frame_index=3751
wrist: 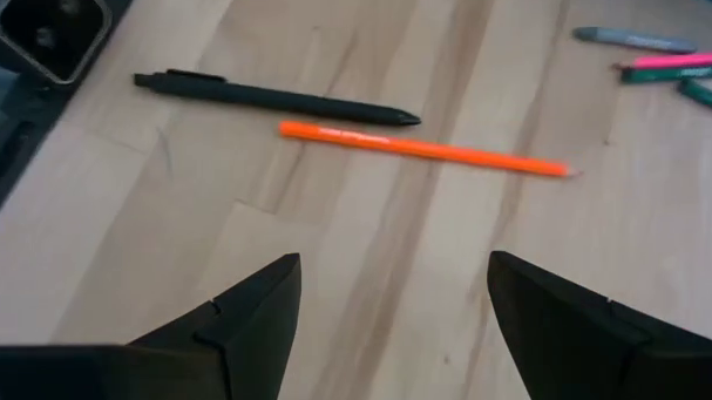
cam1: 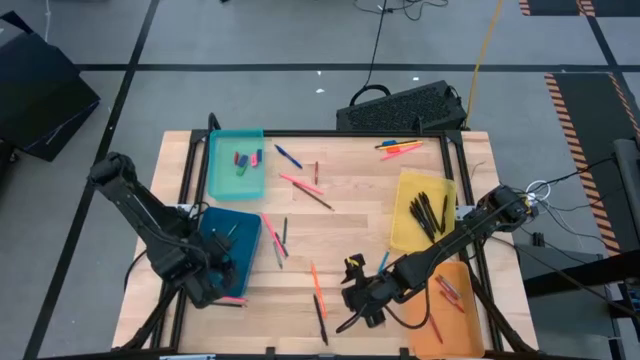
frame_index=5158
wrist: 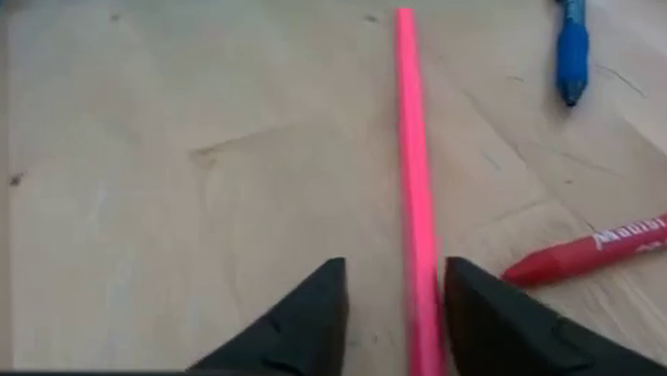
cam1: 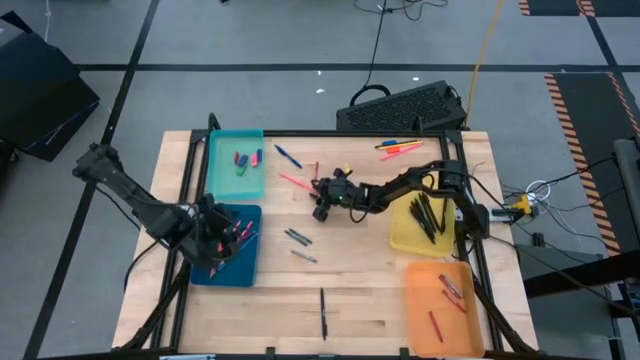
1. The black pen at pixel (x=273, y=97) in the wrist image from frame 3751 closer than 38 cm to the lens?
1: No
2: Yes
2
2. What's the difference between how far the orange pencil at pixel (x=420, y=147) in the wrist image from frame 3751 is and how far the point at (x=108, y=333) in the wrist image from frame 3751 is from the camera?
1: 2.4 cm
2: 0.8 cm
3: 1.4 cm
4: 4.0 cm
4
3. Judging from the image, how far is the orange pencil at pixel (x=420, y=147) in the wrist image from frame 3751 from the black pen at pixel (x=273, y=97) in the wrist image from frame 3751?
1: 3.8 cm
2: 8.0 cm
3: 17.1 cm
2
